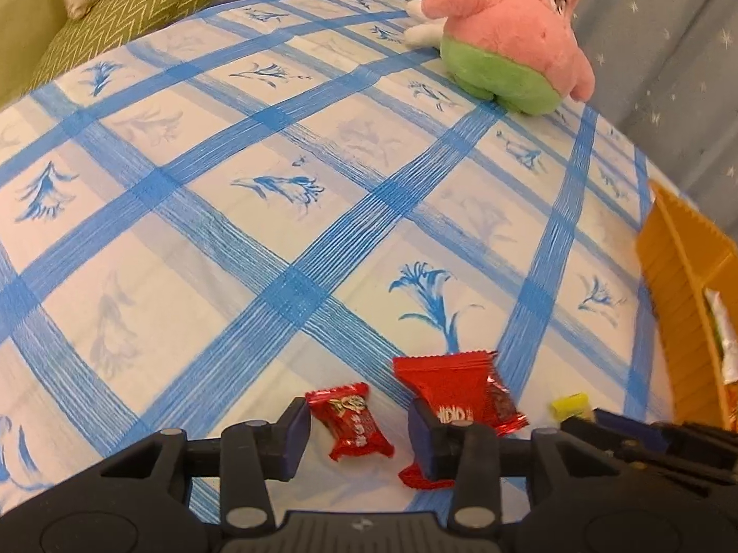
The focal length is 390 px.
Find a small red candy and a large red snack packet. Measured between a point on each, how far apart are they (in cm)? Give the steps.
Small red candy: at (350, 422), depth ≈ 16.7 cm
Large red snack packet: at (448, 393), depth ≈ 17.0 cm
Difference across the image ≈ 4.6 cm
Depth difference = 17.0 - 16.7 = 0.3 cm
Total distance = sqrt(difference across the image^2 + depth difference^2) = sqrt(4.6^2 + 0.3^2) = 4.6 cm
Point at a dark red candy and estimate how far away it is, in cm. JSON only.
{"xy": [502, 407], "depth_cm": 18.1}
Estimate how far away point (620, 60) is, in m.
0.448
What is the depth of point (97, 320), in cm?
16.4
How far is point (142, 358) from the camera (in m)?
0.163
